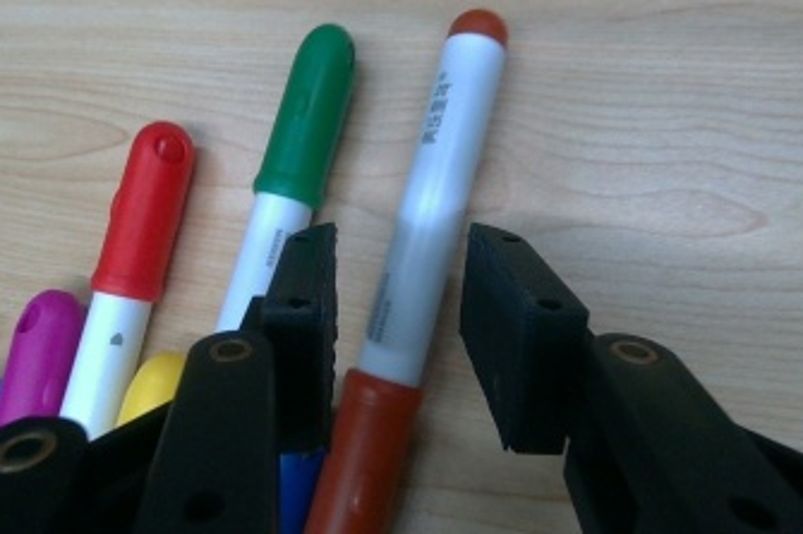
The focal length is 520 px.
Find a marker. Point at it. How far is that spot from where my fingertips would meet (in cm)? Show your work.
Where the fingertips would meet: at (390, 276), depth ≈ 11.2 cm
Marker: at (147, 209), depth ≈ 13.2 cm
Ahead = object depth − fingertip depth = 13.2 − 11.2 = 2.0 cm
Right of the fingertips ≈ -6.0 cm
Down from the fingertips ≈ -1.6 cm
Straight-line distance = √(ahead² + right² + down²) = √(2.0² + (-6.0)² + (-1.6)²) = 6.5 cm
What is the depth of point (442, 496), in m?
0.115
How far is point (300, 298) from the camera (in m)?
0.075
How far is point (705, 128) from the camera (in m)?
0.117
